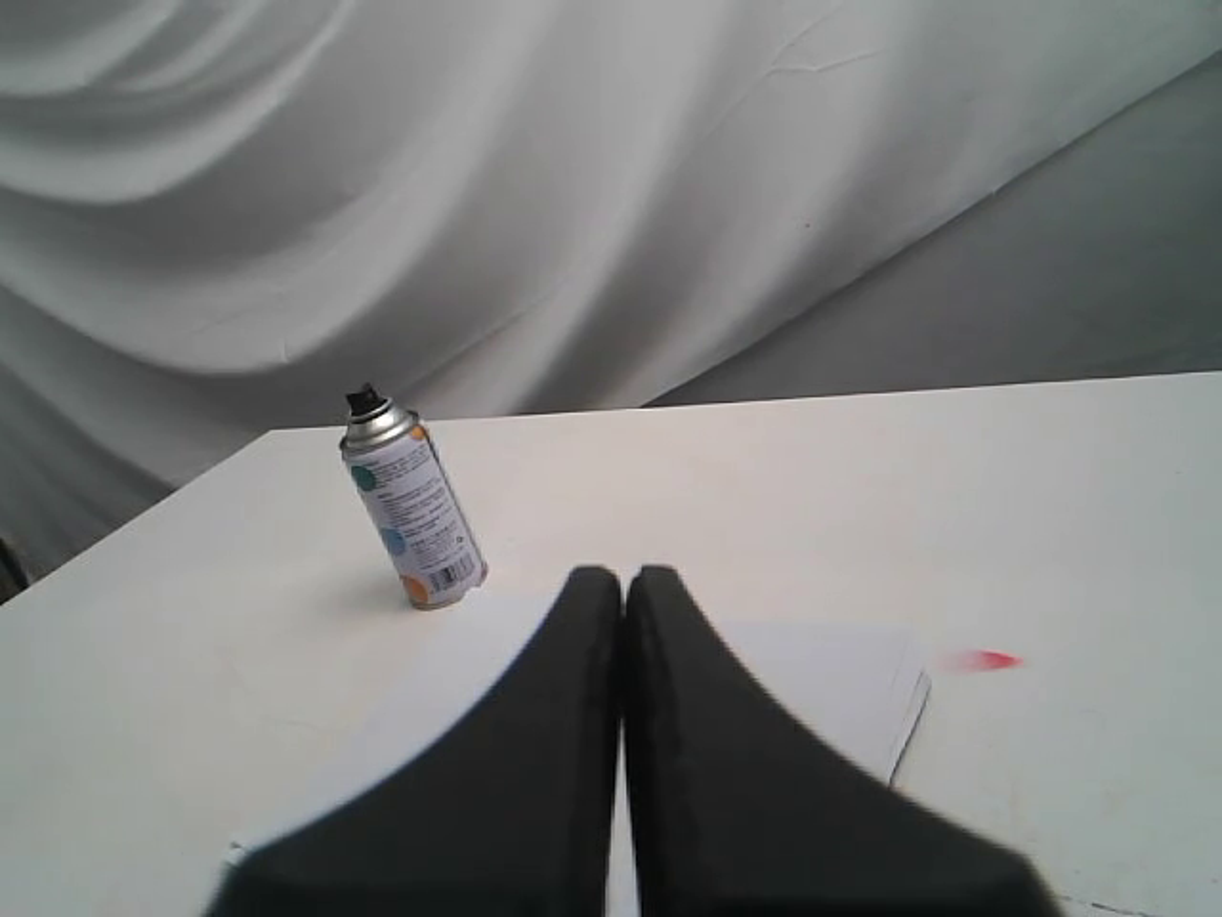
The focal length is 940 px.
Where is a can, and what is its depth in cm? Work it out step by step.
Location: (415, 511)
Edge pixels: (360, 391), (457, 600)
Apparent span = sqrt((457 - 360)^2 + (600 - 391)^2) = 230 px
Physical span ≈ 16.2 cm
Depth = focal length * physical span / apparent span = 940 * 16.2 / 230 = 66.2 cm
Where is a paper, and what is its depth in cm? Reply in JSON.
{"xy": [839, 686], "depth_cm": 45.8}
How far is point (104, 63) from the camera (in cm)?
127.3
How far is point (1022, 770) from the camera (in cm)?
38.8
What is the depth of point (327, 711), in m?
0.593
